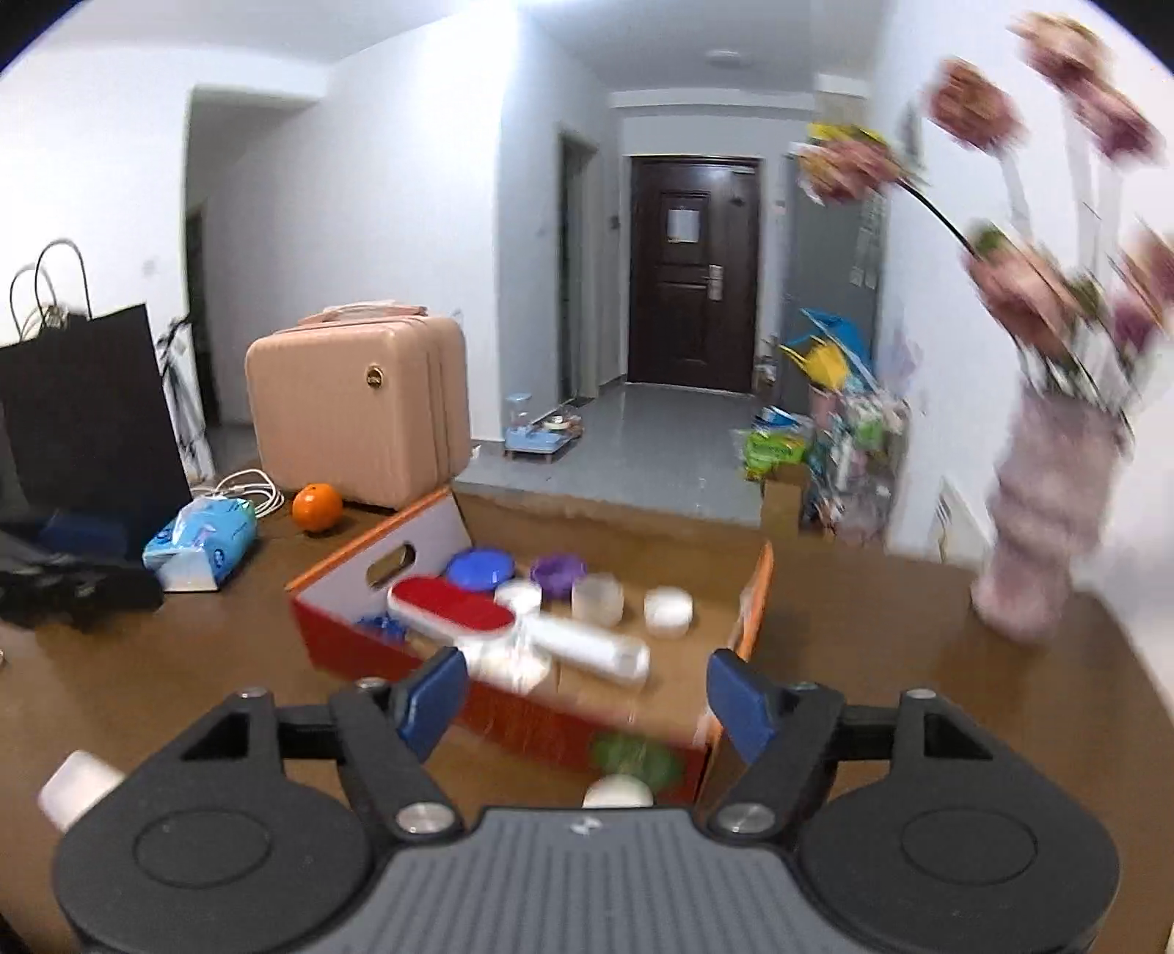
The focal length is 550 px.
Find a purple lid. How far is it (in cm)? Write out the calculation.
Location: (558, 572)
Endpoints: (530, 578), (580, 578)
Apparent size = 580 - 530 = 50 px
Real size: about 4.6 cm
Depth = focal length * real size / apparent size = 550 * 4.6 / 50 = 50.6 cm
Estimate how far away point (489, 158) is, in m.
2.305
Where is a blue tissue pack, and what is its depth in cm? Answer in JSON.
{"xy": [202, 543], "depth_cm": 46.9}
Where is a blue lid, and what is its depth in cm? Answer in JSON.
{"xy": [480, 569], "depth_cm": 50.9}
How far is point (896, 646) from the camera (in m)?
0.421
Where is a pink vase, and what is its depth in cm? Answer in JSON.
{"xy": [1042, 514], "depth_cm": 36.1}
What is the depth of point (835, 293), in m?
2.469
